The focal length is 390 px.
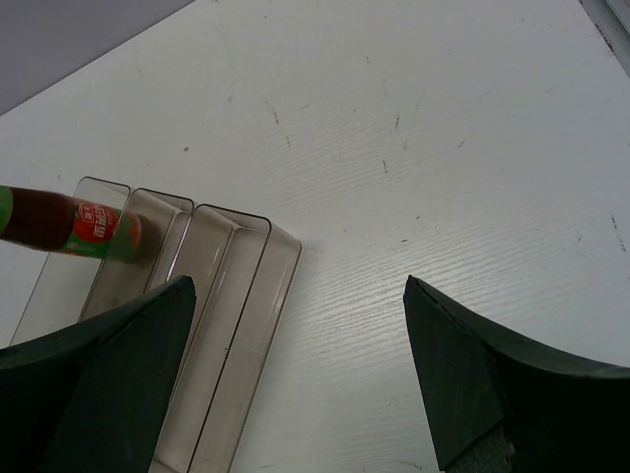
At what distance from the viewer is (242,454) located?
0.31 metres

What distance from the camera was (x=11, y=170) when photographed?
21.87 inches

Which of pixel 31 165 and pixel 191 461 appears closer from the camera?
pixel 191 461

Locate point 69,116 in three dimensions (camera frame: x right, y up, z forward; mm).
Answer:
(-340, 166, 540)

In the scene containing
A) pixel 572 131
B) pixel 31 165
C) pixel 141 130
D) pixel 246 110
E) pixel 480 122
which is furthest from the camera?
pixel 31 165

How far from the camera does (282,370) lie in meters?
0.32

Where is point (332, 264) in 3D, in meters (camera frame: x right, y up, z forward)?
(0.015, -0.024, 0.332)

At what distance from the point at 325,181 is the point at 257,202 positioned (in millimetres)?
70

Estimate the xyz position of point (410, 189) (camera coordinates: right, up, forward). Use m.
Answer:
(0.079, 0.039, 0.324)

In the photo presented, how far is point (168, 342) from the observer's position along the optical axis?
0.12 metres

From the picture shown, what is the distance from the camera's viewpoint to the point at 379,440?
0.28 meters

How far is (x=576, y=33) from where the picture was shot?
0.31 metres

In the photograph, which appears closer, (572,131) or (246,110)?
(572,131)

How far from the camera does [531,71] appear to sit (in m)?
0.31

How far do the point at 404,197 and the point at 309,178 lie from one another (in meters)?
0.09

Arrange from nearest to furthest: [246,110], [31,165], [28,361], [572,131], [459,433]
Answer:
[28,361] < [459,433] < [572,131] < [246,110] < [31,165]

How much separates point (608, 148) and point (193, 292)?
0.977 ft

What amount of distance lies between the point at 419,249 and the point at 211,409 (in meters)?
0.22

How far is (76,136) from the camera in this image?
52.1 centimetres

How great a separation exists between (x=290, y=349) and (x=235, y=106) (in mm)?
265

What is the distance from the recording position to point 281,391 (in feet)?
1.04

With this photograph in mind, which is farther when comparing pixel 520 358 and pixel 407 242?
pixel 407 242

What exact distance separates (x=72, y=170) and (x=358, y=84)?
382mm
